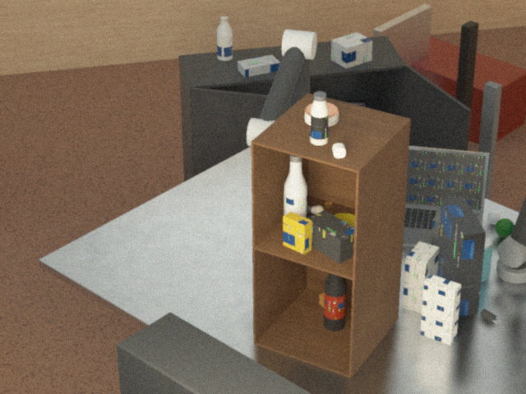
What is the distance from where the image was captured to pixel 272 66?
5080mm

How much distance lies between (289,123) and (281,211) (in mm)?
285

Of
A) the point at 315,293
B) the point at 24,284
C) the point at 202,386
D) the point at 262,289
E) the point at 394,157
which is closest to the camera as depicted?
the point at 202,386

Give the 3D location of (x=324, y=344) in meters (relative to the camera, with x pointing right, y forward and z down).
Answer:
(0.166, 3.523, 0.401)

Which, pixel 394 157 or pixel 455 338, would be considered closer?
pixel 394 157

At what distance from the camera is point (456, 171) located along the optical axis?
4.036m

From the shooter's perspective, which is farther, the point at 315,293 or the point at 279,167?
the point at 315,293

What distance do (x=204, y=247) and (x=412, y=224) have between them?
65.2 centimetres

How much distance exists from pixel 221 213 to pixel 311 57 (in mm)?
597

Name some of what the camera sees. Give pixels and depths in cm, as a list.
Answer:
- bottle [334, 303]: 352.2 cm
- ball [504, 227]: 393.8 cm

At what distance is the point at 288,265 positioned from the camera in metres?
3.593

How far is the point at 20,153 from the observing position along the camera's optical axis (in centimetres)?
628.8

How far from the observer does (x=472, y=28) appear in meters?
5.631

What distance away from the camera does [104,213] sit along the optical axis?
582.1 cm

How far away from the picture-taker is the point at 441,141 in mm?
5031

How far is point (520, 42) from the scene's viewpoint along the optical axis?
734.8 centimetres

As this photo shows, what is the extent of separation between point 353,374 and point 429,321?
0.271 metres

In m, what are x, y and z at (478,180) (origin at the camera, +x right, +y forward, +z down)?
(0.671, 4.034, -0.052)
